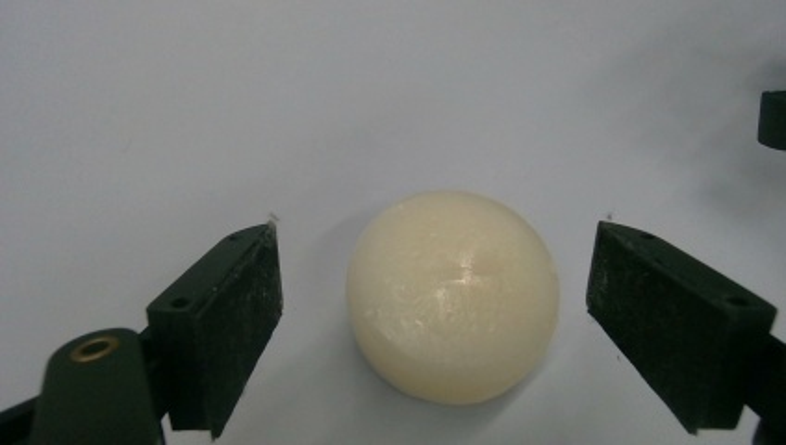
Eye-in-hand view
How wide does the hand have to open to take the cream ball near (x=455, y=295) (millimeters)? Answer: 64 millimeters
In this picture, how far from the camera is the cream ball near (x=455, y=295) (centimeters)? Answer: 11.6 centimeters
